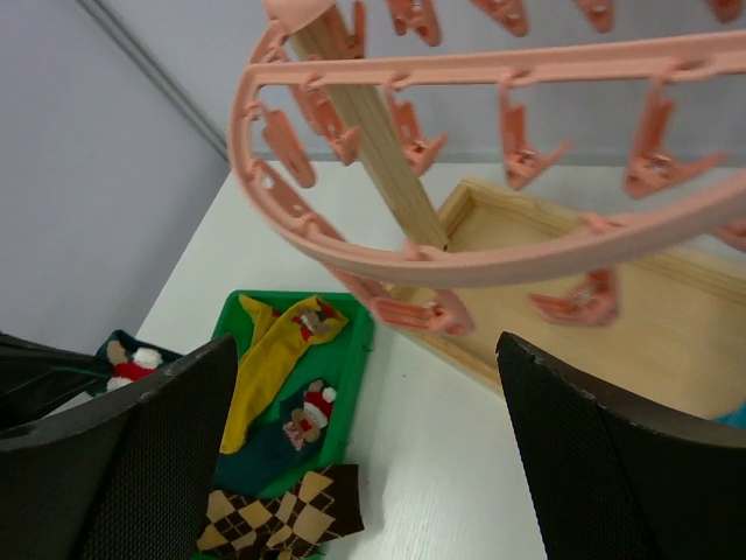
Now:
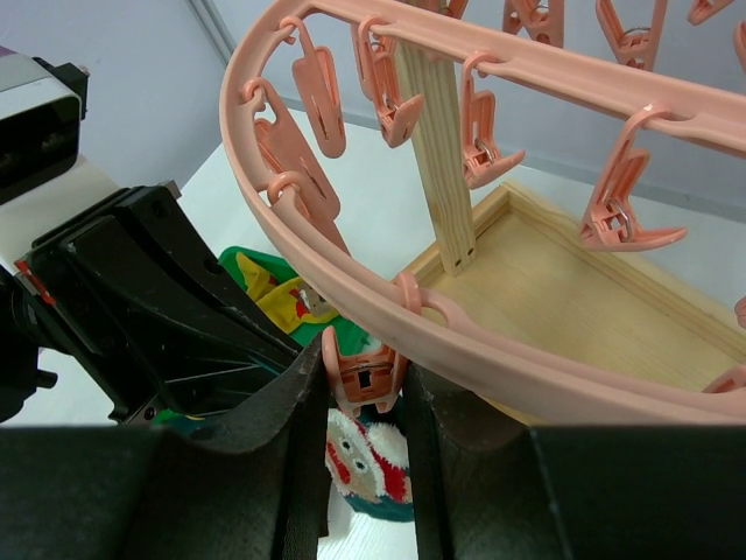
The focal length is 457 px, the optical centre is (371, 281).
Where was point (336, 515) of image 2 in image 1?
[368, 509]
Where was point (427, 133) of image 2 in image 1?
[371, 152]
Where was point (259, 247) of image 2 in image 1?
[257, 286]
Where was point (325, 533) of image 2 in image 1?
[362, 527]
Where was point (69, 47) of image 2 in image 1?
[64, 151]
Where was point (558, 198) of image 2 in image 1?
hidden
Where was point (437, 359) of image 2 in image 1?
moved
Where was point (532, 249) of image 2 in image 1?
[501, 233]
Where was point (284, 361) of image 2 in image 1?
moved
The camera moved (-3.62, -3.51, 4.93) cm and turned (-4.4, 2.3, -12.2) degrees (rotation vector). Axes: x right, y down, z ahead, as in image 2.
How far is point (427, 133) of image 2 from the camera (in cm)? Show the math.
In image 1: (371, 152)
Lens distortion: small
Without the rotation = (371, 152) rotated by (4.4, -2.3, 12.2) degrees = (384, 115)
Disparity in x = 384 - 427 = -43 px
Pixels from centre = 384 - 371 = 13 px
Depth = (focal length * move right - pixels from centre * move ahead) / disparity = (457 * (-3.62) - 13 * 4.93) / (-43) = (-1654.34 - 64.09) / (-43) = -1718.43 / (-43) = 40.0 cm
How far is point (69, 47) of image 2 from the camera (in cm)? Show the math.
In image 1: (64, 151)
Lens distortion: small
Without the rotation = (64, 151) rotated by (4.4, -2.3, 12.2) degrees = (67, 40)
Disparity in y = 40 - 47 = -7 px, too small to triangulate
Estimated depth: about 65.7 cm
